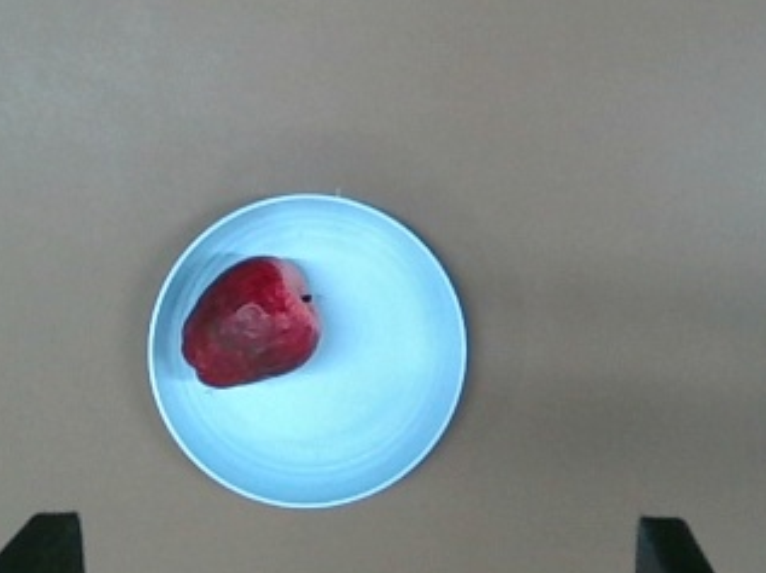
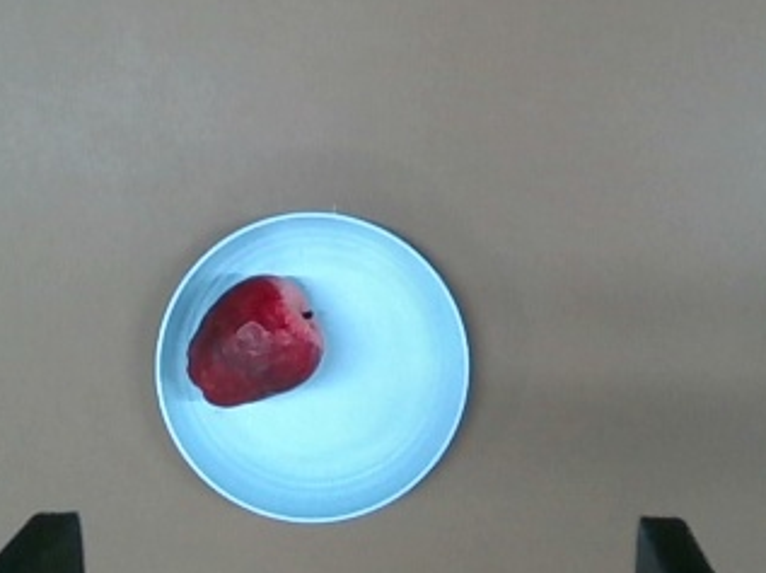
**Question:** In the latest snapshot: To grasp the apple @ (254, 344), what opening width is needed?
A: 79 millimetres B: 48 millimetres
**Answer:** A

